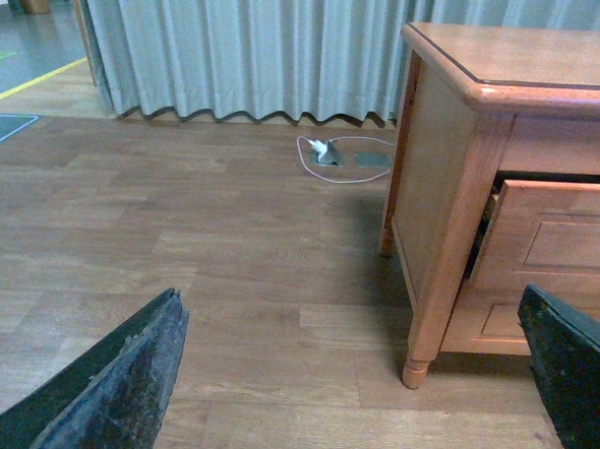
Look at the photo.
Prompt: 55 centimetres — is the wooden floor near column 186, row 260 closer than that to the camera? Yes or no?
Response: No

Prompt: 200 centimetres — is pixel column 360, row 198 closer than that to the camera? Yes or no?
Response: Yes

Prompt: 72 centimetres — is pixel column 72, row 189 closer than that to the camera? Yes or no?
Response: No

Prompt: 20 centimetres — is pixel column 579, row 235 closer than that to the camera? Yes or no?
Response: No

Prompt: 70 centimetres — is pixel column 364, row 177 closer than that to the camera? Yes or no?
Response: No

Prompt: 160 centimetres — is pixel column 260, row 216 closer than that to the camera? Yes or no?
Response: Yes

